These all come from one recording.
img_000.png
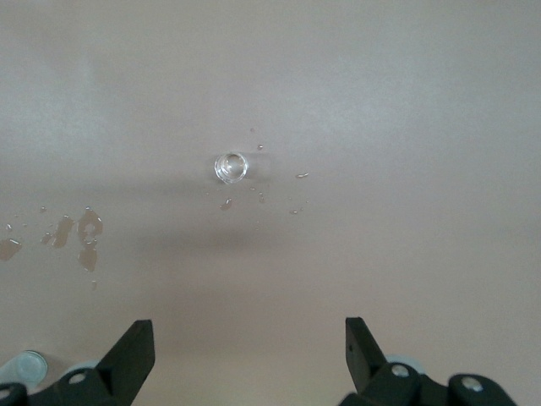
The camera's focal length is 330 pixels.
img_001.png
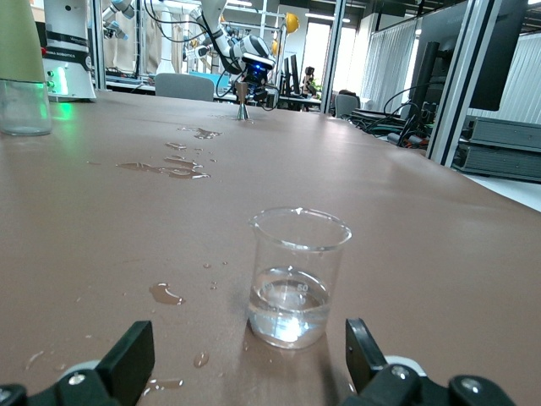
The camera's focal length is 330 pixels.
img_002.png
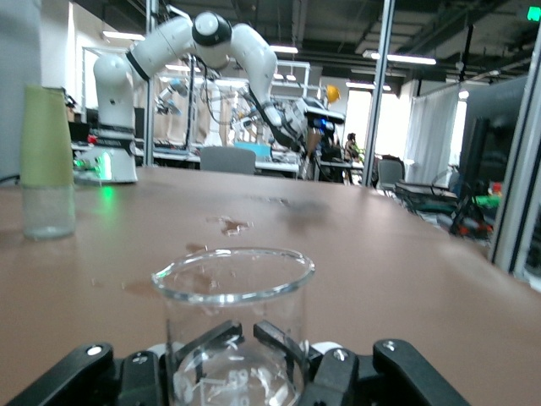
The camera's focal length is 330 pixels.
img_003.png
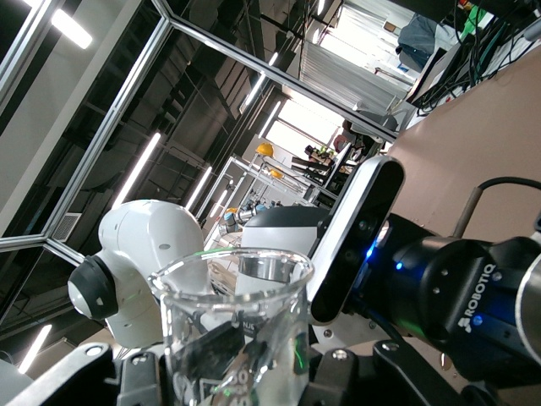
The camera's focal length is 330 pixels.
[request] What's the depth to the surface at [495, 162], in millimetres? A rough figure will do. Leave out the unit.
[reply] 554
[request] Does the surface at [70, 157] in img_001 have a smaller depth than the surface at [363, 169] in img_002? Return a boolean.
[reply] True
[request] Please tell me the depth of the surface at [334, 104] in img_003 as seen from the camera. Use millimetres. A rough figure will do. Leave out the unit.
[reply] 1405
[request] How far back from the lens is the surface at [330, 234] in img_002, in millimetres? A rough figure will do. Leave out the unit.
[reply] 721
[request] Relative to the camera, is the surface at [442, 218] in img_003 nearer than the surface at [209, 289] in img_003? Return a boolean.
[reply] False
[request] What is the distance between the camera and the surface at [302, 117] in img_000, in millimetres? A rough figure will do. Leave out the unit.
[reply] 560
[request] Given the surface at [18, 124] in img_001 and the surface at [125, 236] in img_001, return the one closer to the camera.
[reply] surface at [125, 236] in img_001
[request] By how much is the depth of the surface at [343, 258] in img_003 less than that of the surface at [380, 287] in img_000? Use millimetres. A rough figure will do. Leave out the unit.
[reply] 395
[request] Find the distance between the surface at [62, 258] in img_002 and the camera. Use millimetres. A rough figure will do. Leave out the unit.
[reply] 457
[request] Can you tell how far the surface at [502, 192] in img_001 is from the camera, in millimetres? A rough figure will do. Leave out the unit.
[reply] 600
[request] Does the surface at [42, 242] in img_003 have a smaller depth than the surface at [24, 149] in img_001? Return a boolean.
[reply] False
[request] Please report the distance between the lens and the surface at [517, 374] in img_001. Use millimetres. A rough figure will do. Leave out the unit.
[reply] 170
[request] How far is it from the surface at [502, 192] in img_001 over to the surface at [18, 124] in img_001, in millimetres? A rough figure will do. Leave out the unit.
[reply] 849
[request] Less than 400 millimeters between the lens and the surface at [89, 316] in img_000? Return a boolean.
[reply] False
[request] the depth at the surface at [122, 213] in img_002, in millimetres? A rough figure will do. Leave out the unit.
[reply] 730
